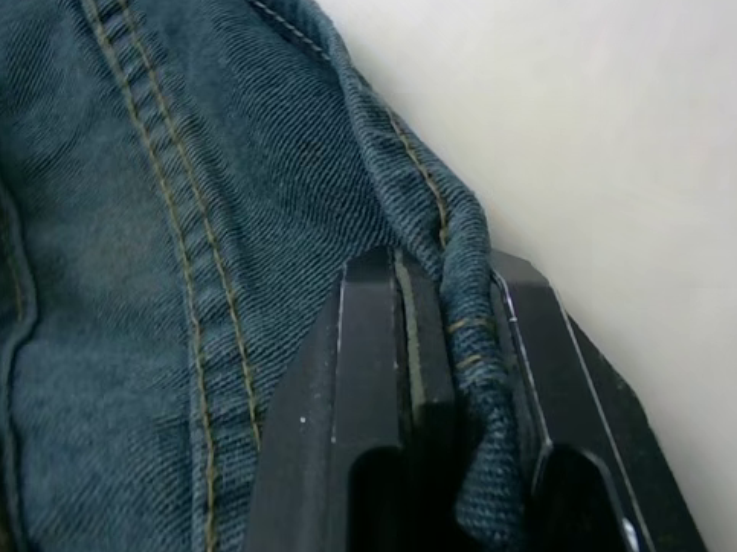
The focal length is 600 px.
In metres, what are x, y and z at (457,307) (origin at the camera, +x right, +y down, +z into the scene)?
(0.011, 0.004, 0.073)

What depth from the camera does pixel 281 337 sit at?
9.3 cm

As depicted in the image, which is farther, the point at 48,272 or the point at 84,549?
the point at 48,272

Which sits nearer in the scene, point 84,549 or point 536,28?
point 84,549

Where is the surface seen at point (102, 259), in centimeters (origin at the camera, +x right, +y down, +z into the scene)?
(-5.4, -0.3, 12.2)

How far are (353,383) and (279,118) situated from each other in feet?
0.23

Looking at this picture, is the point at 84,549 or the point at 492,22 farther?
the point at 492,22

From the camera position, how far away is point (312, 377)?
0.06m

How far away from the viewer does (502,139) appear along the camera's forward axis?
0.361 ft

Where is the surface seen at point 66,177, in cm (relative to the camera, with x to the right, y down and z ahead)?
(-6.9, -2.3, 13.9)

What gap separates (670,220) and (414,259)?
44mm

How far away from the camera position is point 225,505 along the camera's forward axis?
78mm

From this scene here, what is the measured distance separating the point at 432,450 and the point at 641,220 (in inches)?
2.25

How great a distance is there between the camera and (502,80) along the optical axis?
0.384 ft

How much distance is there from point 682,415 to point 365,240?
53mm

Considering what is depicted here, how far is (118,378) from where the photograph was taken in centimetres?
10.3

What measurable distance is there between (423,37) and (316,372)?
0.301ft

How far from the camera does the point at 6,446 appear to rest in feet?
0.33

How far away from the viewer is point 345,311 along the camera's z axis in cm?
6.8

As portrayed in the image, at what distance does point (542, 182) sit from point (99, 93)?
105mm

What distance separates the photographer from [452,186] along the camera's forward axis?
94mm
